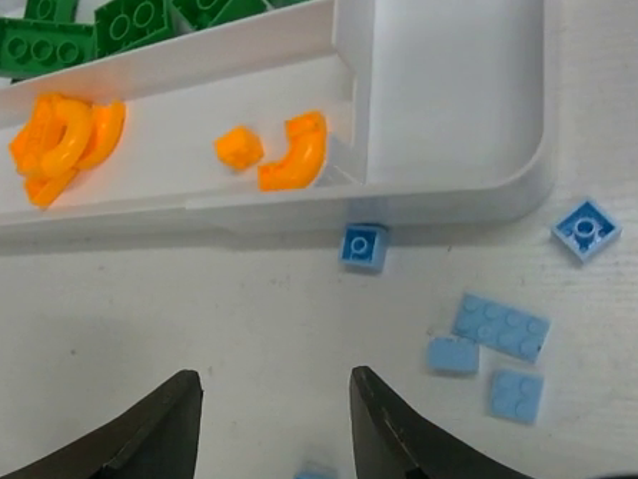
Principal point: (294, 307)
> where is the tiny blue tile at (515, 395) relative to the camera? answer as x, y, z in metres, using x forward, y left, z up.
(0.195, -0.076, -0.030)
